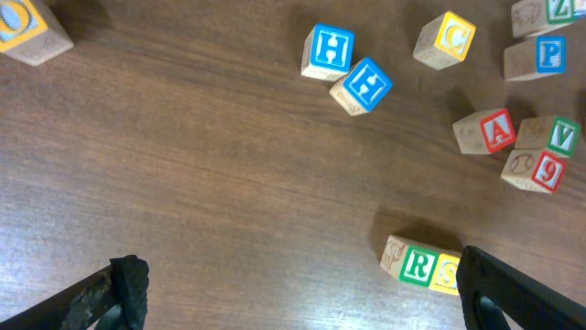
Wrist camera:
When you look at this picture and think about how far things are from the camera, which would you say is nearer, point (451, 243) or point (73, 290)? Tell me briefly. Looks like point (73, 290).
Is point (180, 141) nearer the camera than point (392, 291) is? yes
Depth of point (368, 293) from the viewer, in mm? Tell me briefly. Roughly 267 mm from the viewpoint.
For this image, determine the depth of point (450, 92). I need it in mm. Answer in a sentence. It's about 272 mm away.
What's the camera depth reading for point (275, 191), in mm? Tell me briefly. Approximately 244 mm.
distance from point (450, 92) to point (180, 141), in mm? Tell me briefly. Roughly 240 mm in a straight line.
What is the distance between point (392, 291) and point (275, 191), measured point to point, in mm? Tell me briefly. Roughly 145 mm in a straight line.
